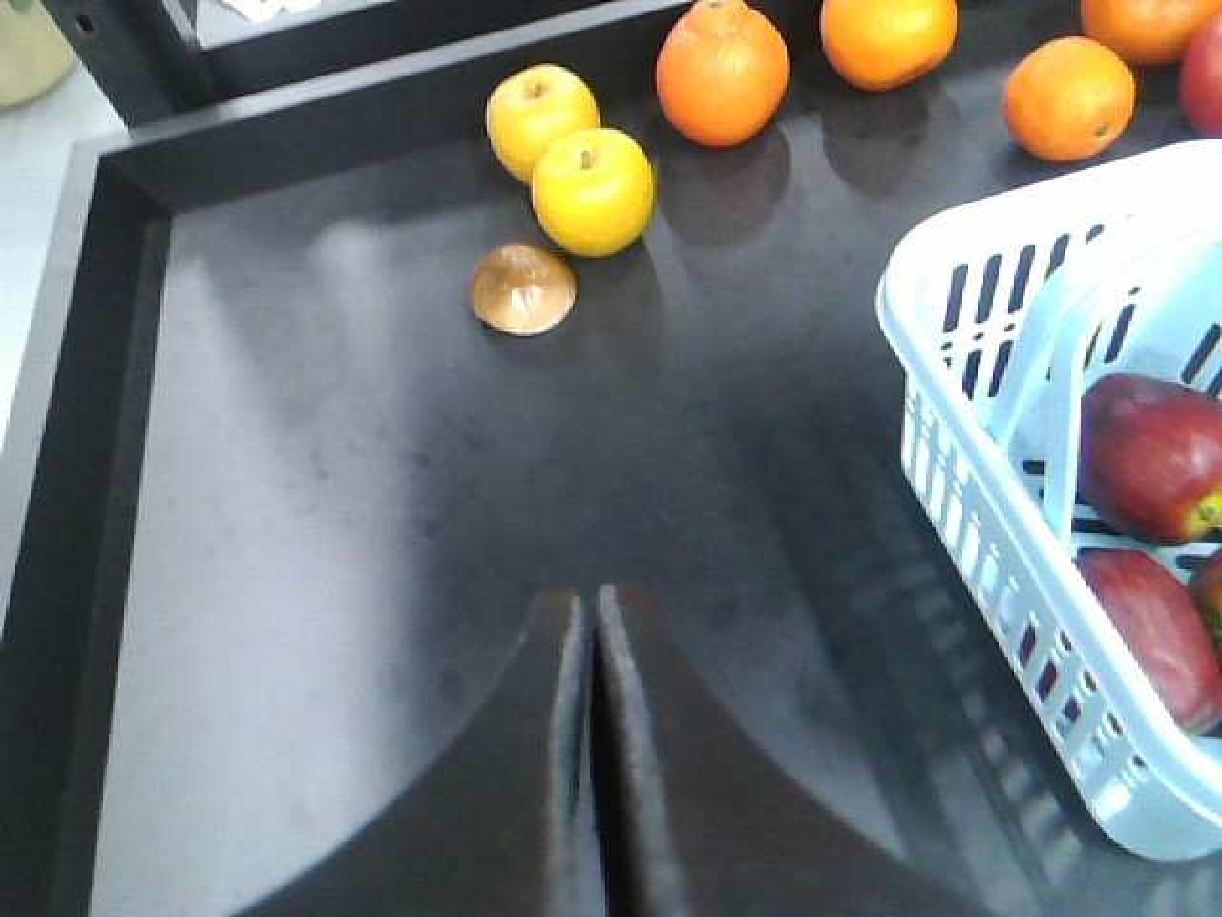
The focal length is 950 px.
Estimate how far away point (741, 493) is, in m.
0.524
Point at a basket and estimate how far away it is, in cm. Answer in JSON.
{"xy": [1007, 249], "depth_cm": 42.9}
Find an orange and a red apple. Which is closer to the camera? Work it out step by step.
Orange: at (722, 58), depth ≈ 63.5 cm
Red apple: at (1148, 602), depth ≈ 38.5 cm
Depths: 38.5 < 63.5
Answer: red apple
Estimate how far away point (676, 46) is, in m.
0.650
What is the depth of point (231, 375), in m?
0.637
